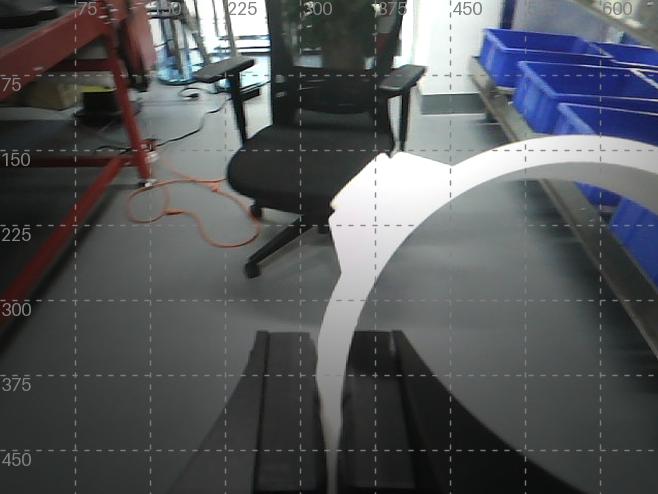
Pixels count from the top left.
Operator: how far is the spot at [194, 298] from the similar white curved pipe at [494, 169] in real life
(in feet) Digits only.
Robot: 5.4
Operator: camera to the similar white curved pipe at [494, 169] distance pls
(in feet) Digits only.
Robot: 0.3
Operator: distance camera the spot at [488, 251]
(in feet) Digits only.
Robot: 6.2
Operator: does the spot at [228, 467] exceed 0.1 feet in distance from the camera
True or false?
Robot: True.
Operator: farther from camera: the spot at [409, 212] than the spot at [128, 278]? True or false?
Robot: False.
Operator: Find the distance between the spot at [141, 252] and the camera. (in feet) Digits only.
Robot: 6.1
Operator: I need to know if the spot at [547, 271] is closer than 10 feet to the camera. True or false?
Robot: True.
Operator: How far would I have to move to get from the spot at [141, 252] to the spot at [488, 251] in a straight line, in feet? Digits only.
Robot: 4.2
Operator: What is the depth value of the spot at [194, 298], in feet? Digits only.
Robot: 5.5
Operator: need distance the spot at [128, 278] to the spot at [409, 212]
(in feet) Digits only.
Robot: 5.9
